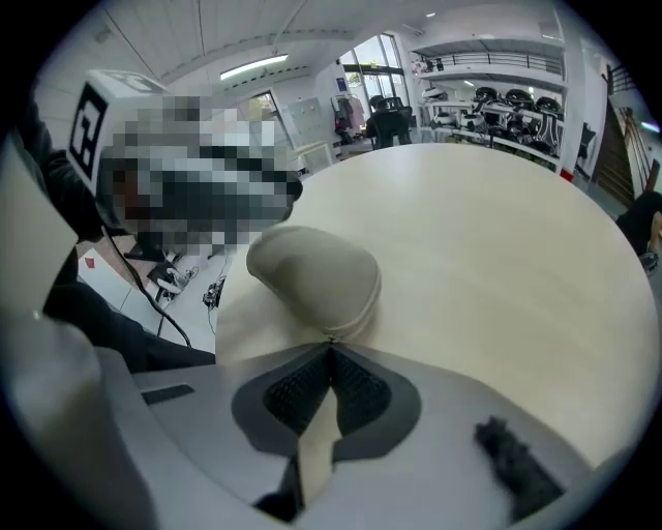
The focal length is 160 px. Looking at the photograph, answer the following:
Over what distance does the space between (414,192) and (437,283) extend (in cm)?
20.7

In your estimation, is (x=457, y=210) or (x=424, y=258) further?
(x=457, y=210)

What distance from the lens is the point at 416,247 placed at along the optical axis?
0.170 meters

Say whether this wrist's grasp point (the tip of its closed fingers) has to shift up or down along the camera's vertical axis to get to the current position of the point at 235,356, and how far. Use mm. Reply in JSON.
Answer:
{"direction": "down", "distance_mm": 46}

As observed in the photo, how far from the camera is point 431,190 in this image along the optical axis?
0.246 meters

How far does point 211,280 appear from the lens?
73.65 inches

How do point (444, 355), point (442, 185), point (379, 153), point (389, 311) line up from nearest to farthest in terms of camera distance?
point (444, 355)
point (389, 311)
point (442, 185)
point (379, 153)

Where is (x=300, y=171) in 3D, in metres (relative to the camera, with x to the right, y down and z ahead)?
(-0.967, -2.719, 3.998)

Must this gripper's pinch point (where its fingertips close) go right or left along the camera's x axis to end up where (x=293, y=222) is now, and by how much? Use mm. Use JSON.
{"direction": "left", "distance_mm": 77}

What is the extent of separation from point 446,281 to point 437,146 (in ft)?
2.171

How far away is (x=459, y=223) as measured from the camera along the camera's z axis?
174mm

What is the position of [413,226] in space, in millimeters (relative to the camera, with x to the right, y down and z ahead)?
(108, -55, 196)

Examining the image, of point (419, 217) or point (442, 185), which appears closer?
point (419, 217)

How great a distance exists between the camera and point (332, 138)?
3.918 m

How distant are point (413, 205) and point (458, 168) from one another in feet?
0.796

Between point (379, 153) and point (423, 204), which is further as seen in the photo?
point (379, 153)

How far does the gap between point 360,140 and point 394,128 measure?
3.471 m

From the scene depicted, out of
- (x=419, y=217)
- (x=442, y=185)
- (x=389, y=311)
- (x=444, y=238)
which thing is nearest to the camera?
(x=389, y=311)

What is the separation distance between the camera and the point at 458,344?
0.093m

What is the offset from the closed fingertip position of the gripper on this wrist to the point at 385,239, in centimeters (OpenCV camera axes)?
(7.3, -8.8, 8.8)

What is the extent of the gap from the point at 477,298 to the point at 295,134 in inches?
196.19

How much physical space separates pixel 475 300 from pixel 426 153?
21.40 inches

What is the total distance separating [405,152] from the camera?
460mm

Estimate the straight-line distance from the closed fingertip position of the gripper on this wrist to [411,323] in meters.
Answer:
0.072

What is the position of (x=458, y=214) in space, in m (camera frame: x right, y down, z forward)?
(0.181, -0.075, 0.185)

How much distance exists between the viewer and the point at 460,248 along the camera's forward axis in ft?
0.487

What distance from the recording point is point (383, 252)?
0.181 meters
